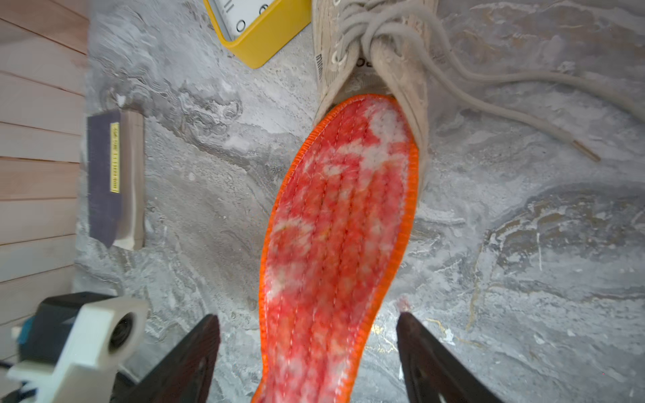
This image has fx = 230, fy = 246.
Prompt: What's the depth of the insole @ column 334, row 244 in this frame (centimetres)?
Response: It's 11.1 centimetres away.

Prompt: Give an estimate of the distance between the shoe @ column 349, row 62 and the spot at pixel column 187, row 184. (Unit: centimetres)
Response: My estimate is 25.6 centimetres.

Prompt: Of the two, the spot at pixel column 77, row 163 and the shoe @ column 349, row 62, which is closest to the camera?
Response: The shoe @ column 349, row 62 is closer.

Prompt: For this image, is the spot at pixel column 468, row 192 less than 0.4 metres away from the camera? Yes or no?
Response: yes

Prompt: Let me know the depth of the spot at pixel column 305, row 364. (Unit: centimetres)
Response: Roughly 10.4 centimetres from the viewpoint.

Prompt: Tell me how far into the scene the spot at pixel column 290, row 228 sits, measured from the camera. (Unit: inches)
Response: I'd estimate 4.7 inches.

